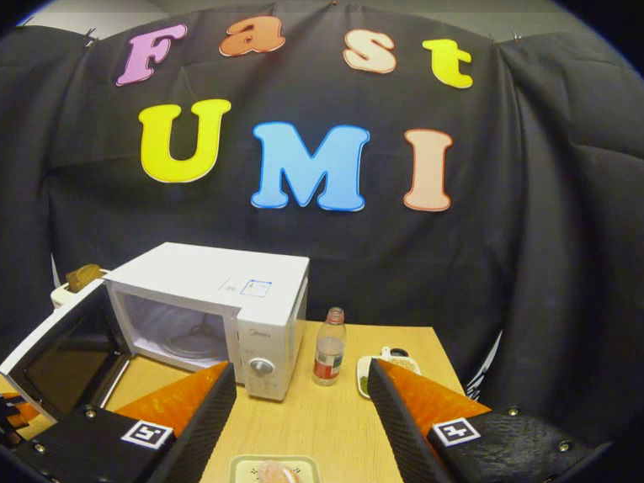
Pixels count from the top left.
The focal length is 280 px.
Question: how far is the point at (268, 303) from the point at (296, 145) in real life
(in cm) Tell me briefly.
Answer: 48.1 cm or so.

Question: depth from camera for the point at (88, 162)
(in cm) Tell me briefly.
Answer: About 64.0 cm from the camera.

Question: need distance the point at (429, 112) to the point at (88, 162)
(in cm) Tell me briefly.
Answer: I'd say 114.1 cm.

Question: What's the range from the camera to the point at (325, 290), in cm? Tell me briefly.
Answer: Around 75.6 cm.

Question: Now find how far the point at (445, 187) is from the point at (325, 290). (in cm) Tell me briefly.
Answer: I'd say 48.6 cm.

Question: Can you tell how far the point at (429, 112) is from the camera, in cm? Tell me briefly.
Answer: Maybe 66.7 cm.

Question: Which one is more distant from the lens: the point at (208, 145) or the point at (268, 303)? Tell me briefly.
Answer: The point at (208, 145) is farther.

